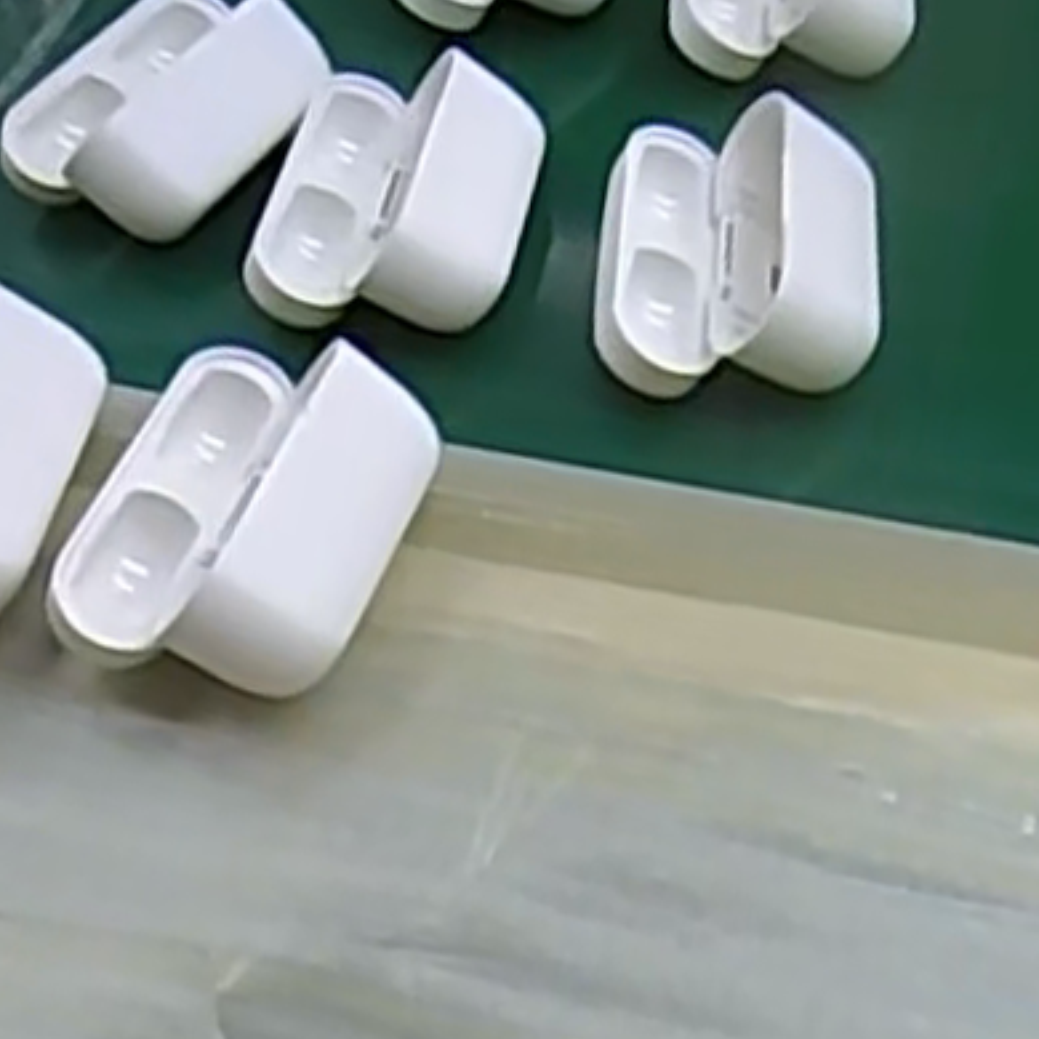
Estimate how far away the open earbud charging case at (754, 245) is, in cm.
37.6
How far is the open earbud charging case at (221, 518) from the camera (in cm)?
32.7
